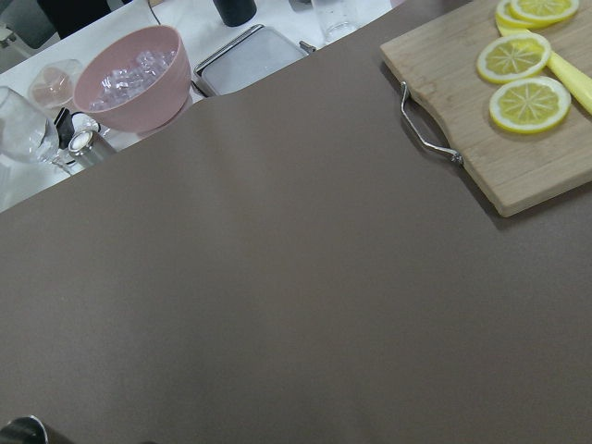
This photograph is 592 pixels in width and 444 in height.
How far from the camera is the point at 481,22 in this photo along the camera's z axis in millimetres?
429

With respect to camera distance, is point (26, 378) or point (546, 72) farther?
point (26, 378)

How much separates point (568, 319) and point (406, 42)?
0.312 metres

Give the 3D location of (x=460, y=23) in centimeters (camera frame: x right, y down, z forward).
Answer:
(16.7, -20.5, 43.8)

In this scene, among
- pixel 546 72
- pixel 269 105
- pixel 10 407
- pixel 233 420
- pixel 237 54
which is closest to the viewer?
pixel 233 420

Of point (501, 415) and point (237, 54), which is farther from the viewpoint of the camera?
point (237, 54)

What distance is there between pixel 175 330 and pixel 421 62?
1.140ft

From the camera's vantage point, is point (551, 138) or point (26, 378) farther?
point (26, 378)

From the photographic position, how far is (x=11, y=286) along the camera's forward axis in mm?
485

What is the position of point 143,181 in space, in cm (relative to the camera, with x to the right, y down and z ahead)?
(-17.8, -5.0, 50.1)

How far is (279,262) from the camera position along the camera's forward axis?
1.248 feet

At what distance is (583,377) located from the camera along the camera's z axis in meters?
0.262

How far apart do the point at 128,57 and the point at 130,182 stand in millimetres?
345

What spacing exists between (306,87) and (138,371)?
0.341 meters

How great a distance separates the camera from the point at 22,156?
0.579 m

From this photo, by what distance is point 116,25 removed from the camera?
1006 mm

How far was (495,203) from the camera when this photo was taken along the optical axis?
33.0cm

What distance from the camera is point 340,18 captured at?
63.1cm

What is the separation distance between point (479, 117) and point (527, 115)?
0.037m

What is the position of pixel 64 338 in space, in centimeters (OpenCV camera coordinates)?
(-22.6, 11.1, 41.9)

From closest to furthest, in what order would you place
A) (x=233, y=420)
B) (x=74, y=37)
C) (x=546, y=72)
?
(x=233, y=420) → (x=546, y=72) → (x=74, y=37)

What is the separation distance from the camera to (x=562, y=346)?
0.899 feet

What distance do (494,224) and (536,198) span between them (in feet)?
0.112
